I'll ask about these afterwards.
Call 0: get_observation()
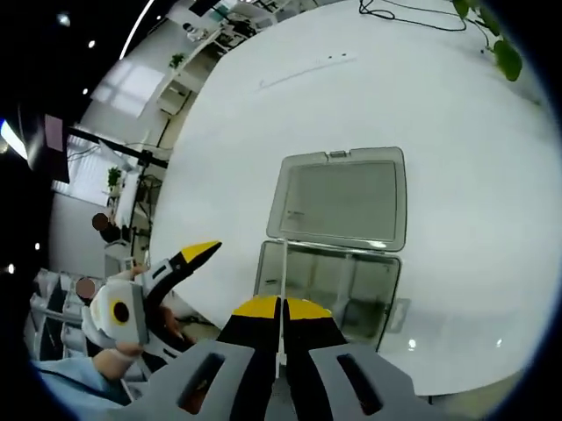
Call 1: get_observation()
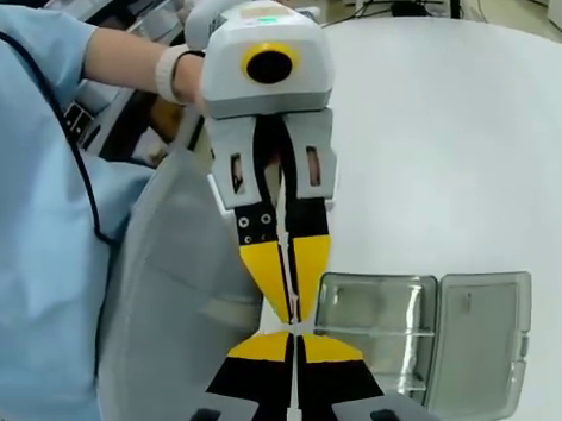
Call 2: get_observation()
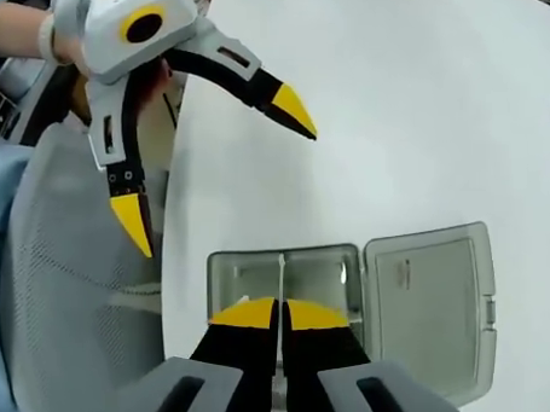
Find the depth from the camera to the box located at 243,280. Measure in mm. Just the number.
226
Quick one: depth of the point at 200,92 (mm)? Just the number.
321
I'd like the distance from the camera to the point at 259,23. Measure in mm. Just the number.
348
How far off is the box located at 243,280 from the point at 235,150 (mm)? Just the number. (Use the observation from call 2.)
140
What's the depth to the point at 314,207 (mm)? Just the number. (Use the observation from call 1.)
145
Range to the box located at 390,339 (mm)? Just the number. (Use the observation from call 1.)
226
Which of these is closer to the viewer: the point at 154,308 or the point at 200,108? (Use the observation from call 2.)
point at 154,308
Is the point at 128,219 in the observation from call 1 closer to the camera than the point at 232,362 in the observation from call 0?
Nope
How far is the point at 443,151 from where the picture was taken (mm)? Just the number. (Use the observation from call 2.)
223
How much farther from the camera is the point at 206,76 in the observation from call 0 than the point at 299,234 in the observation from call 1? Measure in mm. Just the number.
2549
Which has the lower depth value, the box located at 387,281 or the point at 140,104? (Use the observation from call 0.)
box located at 387,281
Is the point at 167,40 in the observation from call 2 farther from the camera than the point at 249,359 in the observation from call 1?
Yep
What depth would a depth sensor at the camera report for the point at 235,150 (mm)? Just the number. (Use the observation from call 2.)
276
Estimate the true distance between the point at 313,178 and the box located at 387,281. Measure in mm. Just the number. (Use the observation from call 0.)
158
